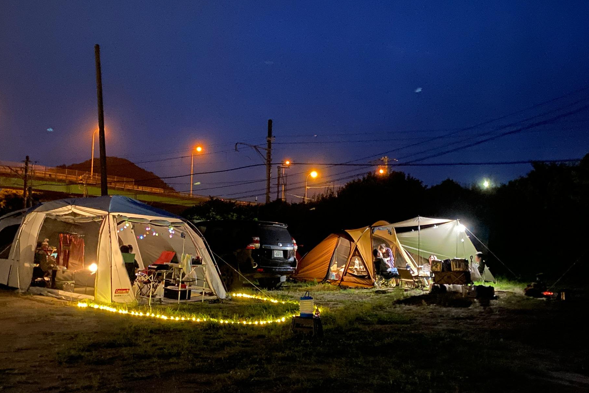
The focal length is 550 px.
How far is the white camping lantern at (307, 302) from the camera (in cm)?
754.7
